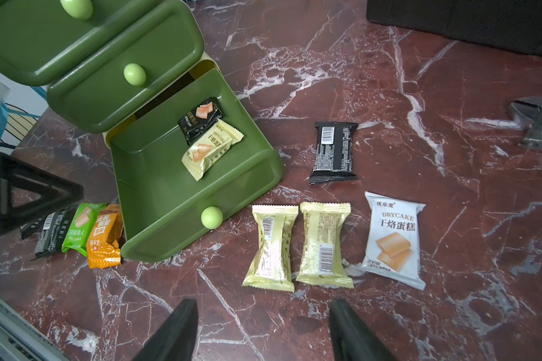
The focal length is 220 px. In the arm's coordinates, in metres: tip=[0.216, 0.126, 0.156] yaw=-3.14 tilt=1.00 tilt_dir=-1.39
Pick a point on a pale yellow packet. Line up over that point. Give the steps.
Pale yellow packet: pixel (322, 271)
Where the gripper would land: (301, 315)
Gap right in the picture ≈ 0.025 m
Gap up in the picture ≈ 0.034 m
Picture right, in the arm's axes = (cos(yaw), sin(yaw)) = (cos(-3.14), sin(-3.14)) = (-1.000, -0.002)
Picture up, in the arm's axes = (-sin(yaw), cos(yaw)) = (0.002, -1.000)
Move = gap right · picture right + gap up · picture up = 0.025 · (-1.000, -0.002) + 0.034 · (0.002, -1.000) = (-0.025, -0.034) m
New position = tip + move = (0.216, 0.126) + (-0.025, -0.034) = (0.191, 0.092) m
Length of the move = √((-0.025)² + (-0.034)²) = 0.042 m
Lined up before moving (within 0.02 m)? 0.042 ≥ 0.02, so no
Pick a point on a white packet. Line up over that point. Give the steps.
White packet: pixel (391, 253)
Where the gripper would land: (301, 315)
Gap right in the picture ≈ 0.089 m
Gap up in the picture ≈ 0.048 m
Picture right, in the arm's axes = (cos(yaw), sin(yaw)) = (cos(-3.14), sin(-3.14)) = (-1.000, -0.002)
Picture up, in the arm's axes = (-sin(yaw), cos(yaw)) = (0.002, -1.000)
Move = gap right · picture right + gap up · picture up = 0.089 · (-1.000, -0.002) + 0.048 · (0.002, -1.000) = (-0.089, -0.048) m
New position = tip + move = (0.216, 0.126) + (-0.089, -0.048) = (0.127, 0.078) m
Length of the move = √((-0.089)² + (-0.048)²) = 0.101 m
Lined up before moving (within 0.02 m)? 0.101 ≥ 0.02, so no
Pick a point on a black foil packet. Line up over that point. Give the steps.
Black foil packet: pixel (333, 168)
Where the gripper would land: (301, 315)
Gap right in the picture ≈ 0.050 m
Gap up in the picture ≈ 0.141 m
Picture right, in the arm's axes = (cos(yaw), sin(yaw)) = (cos(-3.14), sin(-3.14)) = (-1.000, -0.002)
Picture up, in the arm's axes = (-sin(yaw), cos(yaw)) = (0.002, -1.000)
Move = gap right · picture right + gap up · picture up = 0.050 · (-1.000, -0.002) + 0.141 · (0.002, -1.000) = (-0.050, -0.141) m
New position = tip + move = (0.216, 0.126) + (-0.050, -0.141) = (0.166, -0.015) m
Length of the move = √((-0.050)² + (-0.141)²) = 0.150 m
Lined up before moving (within 0.02 m)? 0.150 ≥ 0.02, so no
